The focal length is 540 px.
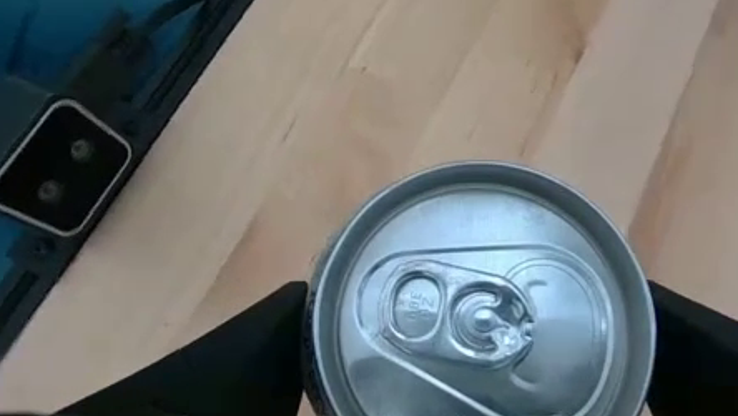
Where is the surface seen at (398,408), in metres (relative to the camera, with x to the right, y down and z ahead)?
(0.005, 0.032, 0.084)

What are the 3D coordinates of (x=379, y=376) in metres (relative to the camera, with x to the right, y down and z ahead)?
(0.002, 0.027, 0.086)

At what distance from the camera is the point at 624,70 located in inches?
8.78

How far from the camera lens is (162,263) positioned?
8.70 inches

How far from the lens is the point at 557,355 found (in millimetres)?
84

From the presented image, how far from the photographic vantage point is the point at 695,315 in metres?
0.082

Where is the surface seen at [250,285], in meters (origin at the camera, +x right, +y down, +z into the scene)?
(-0.045, 0.030, 0.214)

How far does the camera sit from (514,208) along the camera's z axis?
0.091 m

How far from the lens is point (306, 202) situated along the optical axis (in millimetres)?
221

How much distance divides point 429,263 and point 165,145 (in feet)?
0.587

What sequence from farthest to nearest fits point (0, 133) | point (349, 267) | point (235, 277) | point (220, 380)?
point (235, 277), point (0, 133), point (349, 267), point (220, 380)

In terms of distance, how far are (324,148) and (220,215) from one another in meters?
0.050

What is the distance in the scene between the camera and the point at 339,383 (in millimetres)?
86

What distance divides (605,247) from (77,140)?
0.194 meters

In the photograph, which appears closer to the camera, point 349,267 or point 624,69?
point 349,267

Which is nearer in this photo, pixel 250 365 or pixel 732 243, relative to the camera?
pixel 250 365

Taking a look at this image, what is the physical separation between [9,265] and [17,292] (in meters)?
0.012

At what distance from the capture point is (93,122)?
214mm

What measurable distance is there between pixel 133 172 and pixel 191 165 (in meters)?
0.025

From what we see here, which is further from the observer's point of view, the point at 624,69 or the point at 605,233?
the point at 624,69

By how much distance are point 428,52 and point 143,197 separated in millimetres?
135

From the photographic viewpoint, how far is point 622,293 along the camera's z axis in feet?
0.282

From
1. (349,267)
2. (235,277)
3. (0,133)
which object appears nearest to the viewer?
(349,267)
